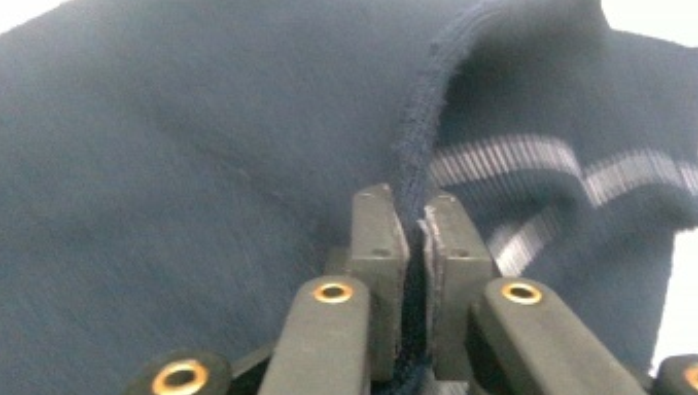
distance camera the striped cuff at (x=569, y=169)
Tell me briefly. 135mm, roughly.
How far back from the lens is the spot at (x=77, y=258)? Tell me briefly. Around 122mm.
Is it the spot at (x=373, y=5) or the spot at (x=332, y=184) that's farther from the camera? Tell me briefly. Looks like the spot at (x=373, y=5).
Which has the lower depth value, the spot at (x=326, y=321) or the spot at (x=157, y=272)? Answer in a sentence. The nearer one is the spot at (x=326, y=321).
Camera distance of the spot at (x=254, y=58)? Answer in a sentence. The camera is 167mm from the spot at (x=254, y=58).
